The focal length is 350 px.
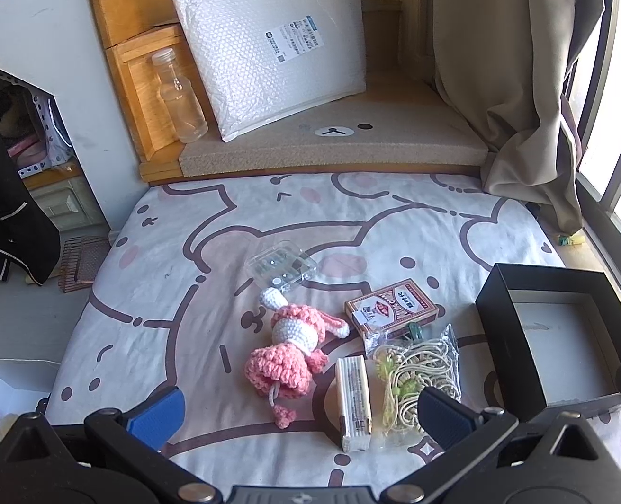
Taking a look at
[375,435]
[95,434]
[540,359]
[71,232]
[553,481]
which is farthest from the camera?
[71,232]

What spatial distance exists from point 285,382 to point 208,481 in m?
0.123

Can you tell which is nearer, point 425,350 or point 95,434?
point 95,434

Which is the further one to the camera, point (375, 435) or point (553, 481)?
point (375, 435)

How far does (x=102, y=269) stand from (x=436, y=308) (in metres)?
0.484

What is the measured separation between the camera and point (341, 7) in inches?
25.82

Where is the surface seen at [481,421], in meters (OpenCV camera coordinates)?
(0.051, 0.048, 0.086)

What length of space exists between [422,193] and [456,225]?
0.300 ft

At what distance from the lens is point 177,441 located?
29.2 cm

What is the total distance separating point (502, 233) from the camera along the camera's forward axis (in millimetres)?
503

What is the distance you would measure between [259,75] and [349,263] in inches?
15.71

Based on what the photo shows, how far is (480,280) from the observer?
42.9 cm

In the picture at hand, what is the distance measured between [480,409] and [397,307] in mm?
143

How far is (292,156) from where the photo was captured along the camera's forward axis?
589 mm

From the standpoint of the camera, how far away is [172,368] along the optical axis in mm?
351

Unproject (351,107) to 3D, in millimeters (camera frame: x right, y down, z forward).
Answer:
(86, -308, 701)

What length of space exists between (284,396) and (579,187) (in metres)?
0.659

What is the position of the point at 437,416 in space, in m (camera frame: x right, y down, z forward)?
(0.045, 0.056, 0.109)

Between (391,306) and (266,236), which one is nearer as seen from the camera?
(391,306)

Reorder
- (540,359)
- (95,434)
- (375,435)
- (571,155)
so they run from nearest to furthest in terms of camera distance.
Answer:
(95,434)
(375,435)
(540,359)
(571,155)

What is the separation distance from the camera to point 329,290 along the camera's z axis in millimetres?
422

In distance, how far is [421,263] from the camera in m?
0.454

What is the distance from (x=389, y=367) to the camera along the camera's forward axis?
1.022ft
